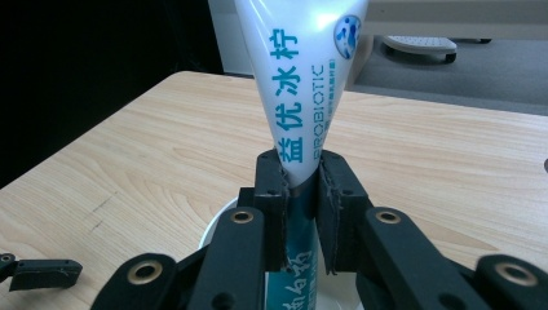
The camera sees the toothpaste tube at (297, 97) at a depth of 7.9 cm.
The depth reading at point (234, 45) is 162.0 cm.
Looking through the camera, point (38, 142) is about 122.4 cm away.
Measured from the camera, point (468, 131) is 29.8 cm away.
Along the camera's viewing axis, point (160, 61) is 148.1 cm out.
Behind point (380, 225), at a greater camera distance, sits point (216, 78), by 41.4 cm.
